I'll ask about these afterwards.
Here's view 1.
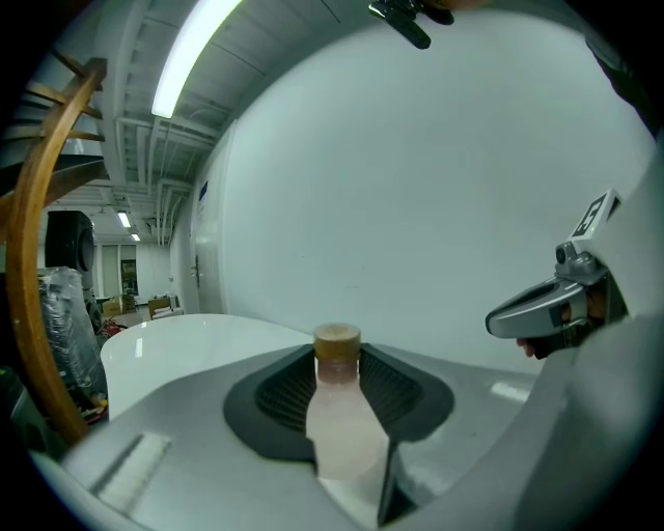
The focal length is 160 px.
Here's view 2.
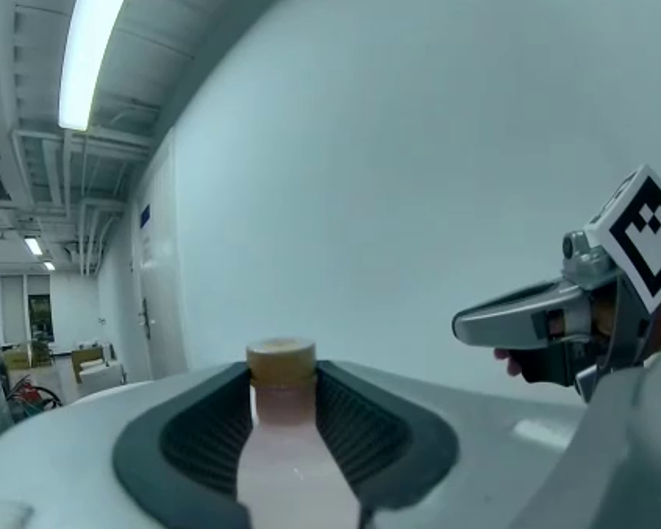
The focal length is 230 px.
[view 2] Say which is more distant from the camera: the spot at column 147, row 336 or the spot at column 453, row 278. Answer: Between the spot at column 453, row 278 and the spot at column 147, row 336, the one that lies farther from the camera is the spot at column 147, row 336.
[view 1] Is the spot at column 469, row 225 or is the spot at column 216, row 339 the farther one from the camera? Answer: Between the spot at column 469, row 225 and the spot at column 216, row 339, the greater distance from the camera belongs to the spot at column 216, row 339.
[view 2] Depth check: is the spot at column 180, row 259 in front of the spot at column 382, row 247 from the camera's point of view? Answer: No
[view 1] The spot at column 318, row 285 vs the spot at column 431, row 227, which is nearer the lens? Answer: Looking at the spot at column 318, row 285 and the spot at column 431, row 227, the camera sits closer to the spot at column 431, row 227.
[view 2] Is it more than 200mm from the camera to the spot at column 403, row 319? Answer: Yes
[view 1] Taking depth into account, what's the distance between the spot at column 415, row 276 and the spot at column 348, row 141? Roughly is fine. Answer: Straight-line distance, the spot at column 415, row 276 to the spot at column 348, row 141: 387mm.
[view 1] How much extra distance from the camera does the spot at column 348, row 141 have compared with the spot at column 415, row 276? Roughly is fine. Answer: Along the depth axis, the spot at column 348, row 141 lies beyond the spot at column 415, row 276 by 60mm.
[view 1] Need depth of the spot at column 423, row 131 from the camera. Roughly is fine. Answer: The range from the camera to the spot at column 423, row 131 is 259mm.
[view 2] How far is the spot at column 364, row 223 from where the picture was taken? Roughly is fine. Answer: The distance from the camera to the spot at column 364, row 223 is 495mm.
